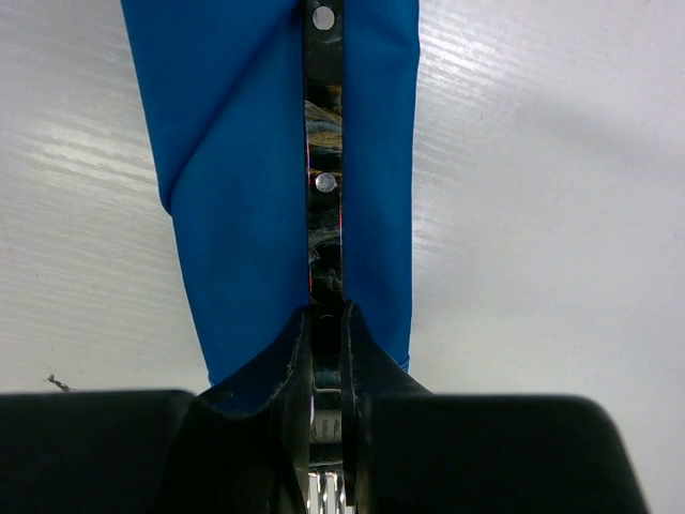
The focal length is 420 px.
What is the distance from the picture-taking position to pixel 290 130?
0.437 ft

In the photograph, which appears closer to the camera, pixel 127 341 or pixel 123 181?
pixel 123 181

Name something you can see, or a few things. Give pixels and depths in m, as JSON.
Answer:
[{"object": "riveted utensil", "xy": [324, 161], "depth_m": 0.121}]

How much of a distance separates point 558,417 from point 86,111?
0.161 meters

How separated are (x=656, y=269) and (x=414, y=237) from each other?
0.124 m

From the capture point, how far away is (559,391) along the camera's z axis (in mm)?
229

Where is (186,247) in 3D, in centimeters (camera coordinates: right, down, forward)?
(-5.6, -0.4, 15.0)

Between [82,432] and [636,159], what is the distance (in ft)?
0.681

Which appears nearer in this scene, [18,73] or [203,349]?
[18,73]

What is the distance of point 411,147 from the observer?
0.504 feet

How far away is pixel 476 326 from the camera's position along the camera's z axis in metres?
0.202

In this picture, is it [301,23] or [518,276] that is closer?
[301,23]

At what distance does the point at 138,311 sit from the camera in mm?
175

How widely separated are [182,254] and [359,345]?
8.2cm

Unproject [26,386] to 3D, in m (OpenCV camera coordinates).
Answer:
(-0.139, 0.055, 0.183)

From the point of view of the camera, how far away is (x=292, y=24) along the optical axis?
119 millimetres

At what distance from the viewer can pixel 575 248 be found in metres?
0.189

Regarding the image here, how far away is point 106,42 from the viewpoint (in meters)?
0.132
